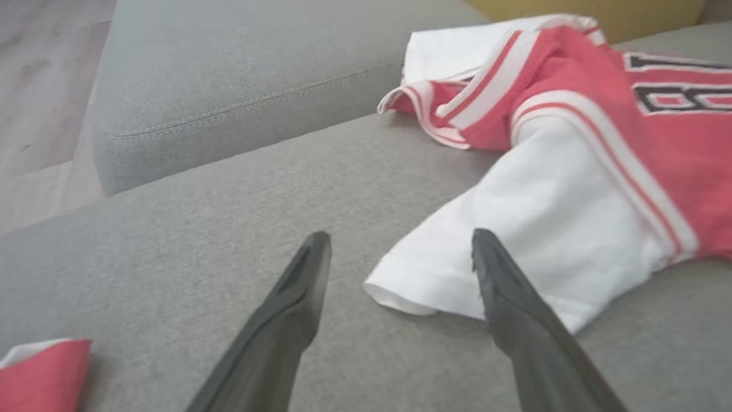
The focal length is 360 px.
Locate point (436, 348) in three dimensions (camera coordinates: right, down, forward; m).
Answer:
(0.028, 0.057, 0.141)

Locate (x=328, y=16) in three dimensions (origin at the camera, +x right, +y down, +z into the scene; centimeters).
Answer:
(-4.8, -25.1, 48.1)

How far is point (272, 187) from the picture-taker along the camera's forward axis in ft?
0.773

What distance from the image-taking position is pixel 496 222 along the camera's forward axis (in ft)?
0.451

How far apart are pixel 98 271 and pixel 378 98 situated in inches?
13.02

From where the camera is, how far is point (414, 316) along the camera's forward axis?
152 millimetres

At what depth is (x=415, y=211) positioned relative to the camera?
0.644 feet

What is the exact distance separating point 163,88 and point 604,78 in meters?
0.420

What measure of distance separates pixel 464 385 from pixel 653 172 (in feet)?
0.390

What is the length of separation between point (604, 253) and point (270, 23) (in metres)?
0.478

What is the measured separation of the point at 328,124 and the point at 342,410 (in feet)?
1.138

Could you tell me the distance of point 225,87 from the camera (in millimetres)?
407

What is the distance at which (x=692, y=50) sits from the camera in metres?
0.319

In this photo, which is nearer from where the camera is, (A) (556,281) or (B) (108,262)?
(A) (556,281)

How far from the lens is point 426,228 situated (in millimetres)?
150

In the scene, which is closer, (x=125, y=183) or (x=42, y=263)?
(x=42, y=263)

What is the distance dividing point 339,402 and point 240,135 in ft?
1.103

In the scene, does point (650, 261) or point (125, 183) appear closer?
point (650, 261)

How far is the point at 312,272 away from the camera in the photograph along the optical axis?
0.091 meters

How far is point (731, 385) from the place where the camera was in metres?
0.115

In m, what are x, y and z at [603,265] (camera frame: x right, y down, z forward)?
(0.096, 0.024, 0.135)

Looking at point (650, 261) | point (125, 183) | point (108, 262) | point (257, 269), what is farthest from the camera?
point (125, 183)

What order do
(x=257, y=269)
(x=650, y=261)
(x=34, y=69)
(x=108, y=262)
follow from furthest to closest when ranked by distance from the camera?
(x=34, y=69)
(x=108, y=262)
(x=257, y=269)
(x=650, y=261)
